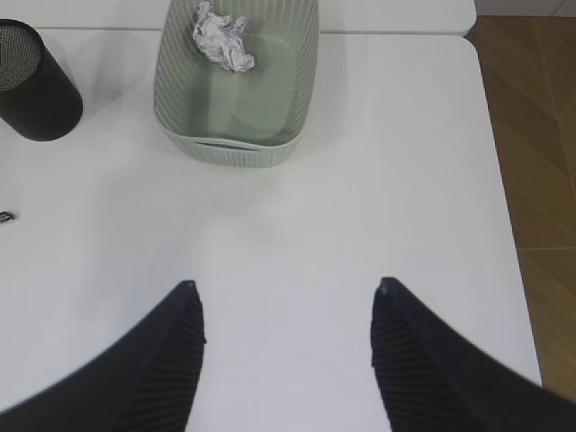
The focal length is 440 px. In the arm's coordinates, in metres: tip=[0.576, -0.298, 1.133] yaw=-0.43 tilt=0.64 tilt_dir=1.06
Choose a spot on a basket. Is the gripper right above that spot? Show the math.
Basket: pixel (225, 117)
Spot straight below the gripper: (261, 293)
Offset right in the picture ≈ -0.042 m
Offset up in the picture ≈ 0.202 m
Picture right, in the arm's axes = (cos(yaw), sin(yaw)) = (cos(-0.43), sin(-0.43)) = (0.909, -0.417)
Picture up, in the arm's axes = (-sin(yaw), cos(yaw)) = (0.417, 0.909)
Move = offset right · picture right + offset up · picture up = -0.042 · (0.909, -0.417) + 0.202 · (0.417, 0.909) = (0.046, 0.201) m
Goal = tip + move = (0.576, -0.298) + (0.046, 0.201) = (0.622, -0.097) m
Length of the move = √(0.046² + 0.201²) = 0.206 m
Lined up (within 0.02 m)? 0.206 ≥ 0.02, so no
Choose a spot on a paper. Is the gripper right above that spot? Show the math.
Paper: pixel (217, 35)
Spot straight below the gripper: (261, 293)
Offset right in the picture ≈ -0.048 m
Offset up in the picture ≈ 0.278 m
Picture right, in the arm's axes = (cos(yaw), sin(yaw)) = (cos(-0.43), sin(-0.43)) = (0.909, -0.417)
Picture up, in the arm's axes = (-sin(yaw), cos(yaw)) = (0.417, 0.909)
Move = offset right · picture right + offset up · picture up = -0.048 · (0.909, -0.417) + 0.278 · (0.417, 0.909) = (0.072, 0.273) m
Goal = tip + move = (0.576, -0.298) + (0.072, 0.273) = (0.648, -0.025) m
Length of the move = √(0.072² + 0.273²) = 0.282 m
Lined up (within 0.02 m)? 0.282 ≥ 0.02, so no
